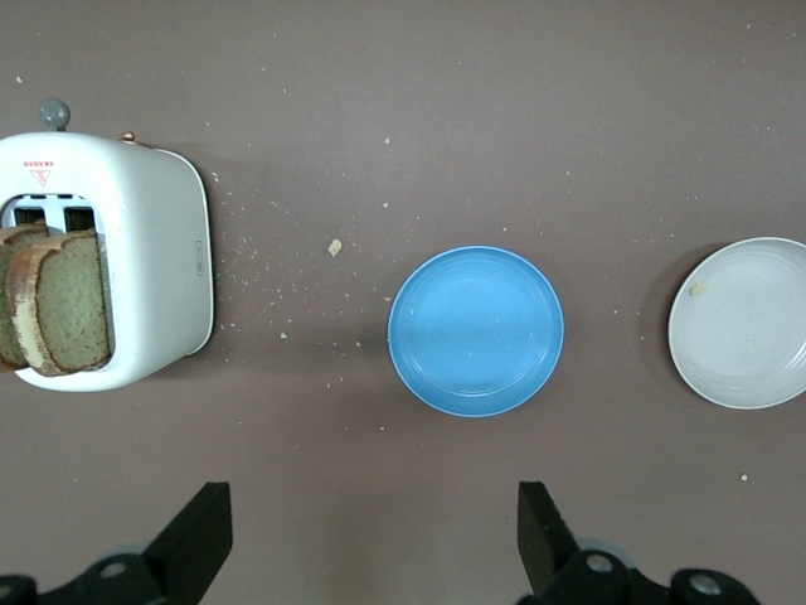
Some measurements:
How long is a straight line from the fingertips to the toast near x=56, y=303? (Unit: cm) 32.7
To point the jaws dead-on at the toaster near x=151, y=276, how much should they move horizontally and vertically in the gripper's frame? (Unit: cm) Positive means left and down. [+21.6, -6.6]
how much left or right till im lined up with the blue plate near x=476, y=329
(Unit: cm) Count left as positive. -9.1
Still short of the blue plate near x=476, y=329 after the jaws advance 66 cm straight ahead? no
